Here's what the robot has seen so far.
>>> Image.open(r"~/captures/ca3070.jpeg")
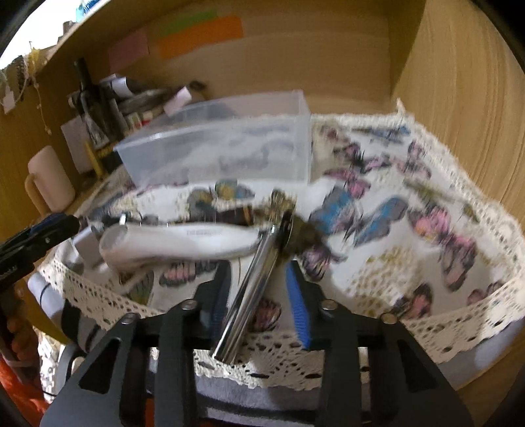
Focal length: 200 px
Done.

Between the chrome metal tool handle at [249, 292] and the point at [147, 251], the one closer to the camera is the chrome metal tool handle at [249, 292].
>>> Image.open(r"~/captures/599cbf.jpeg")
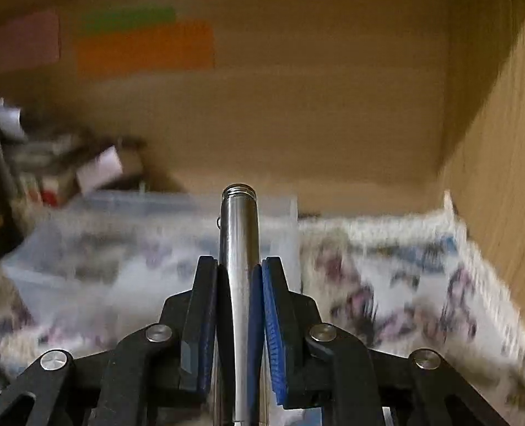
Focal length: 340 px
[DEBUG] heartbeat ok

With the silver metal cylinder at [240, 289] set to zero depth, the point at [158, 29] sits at 275 mm.
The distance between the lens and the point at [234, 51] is 396 mm.
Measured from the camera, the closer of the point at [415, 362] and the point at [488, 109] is the point at [415, 362].
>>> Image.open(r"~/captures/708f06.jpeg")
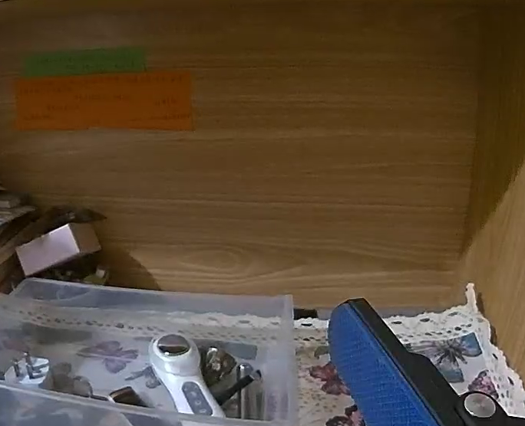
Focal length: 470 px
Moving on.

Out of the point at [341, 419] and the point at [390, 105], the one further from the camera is the point at [390, 105].
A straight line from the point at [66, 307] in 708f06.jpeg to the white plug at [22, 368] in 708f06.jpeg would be 102 mm long.
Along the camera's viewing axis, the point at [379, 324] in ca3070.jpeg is 63 mm out.
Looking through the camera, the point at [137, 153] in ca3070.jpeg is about 221 mm away.
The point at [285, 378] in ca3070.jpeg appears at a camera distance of 82 mm.
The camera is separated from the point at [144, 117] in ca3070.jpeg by 349 mm.
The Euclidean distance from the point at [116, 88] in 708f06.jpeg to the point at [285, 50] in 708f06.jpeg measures 184 mm.
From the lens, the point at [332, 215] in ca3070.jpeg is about 175 mm away.
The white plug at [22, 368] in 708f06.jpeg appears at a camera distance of 351 mm.
